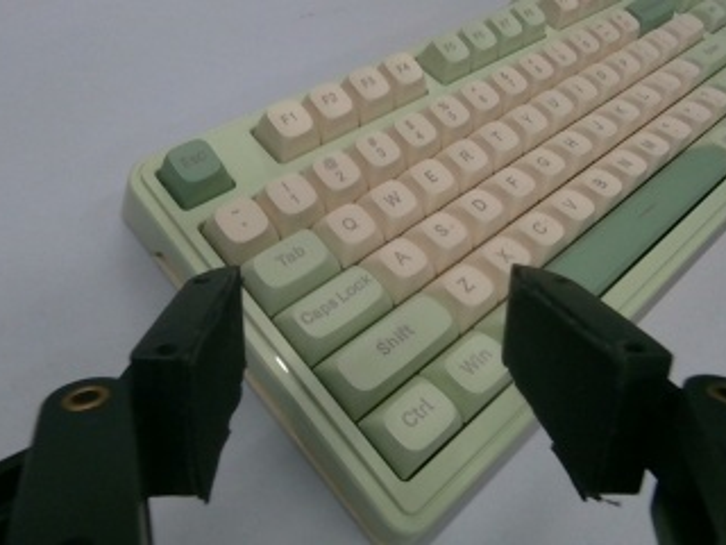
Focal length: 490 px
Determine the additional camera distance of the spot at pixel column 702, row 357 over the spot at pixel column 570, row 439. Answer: 10.5 cm
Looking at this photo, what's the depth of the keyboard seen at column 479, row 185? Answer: 18.5 cm
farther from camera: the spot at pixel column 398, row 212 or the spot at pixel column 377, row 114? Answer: The spot at pixel column 377, row 114
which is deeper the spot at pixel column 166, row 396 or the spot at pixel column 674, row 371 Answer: The spot at pixel column 674, row 371
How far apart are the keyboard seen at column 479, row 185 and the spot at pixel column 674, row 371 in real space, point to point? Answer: 9.4 cm
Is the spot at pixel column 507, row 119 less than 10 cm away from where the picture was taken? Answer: Nope
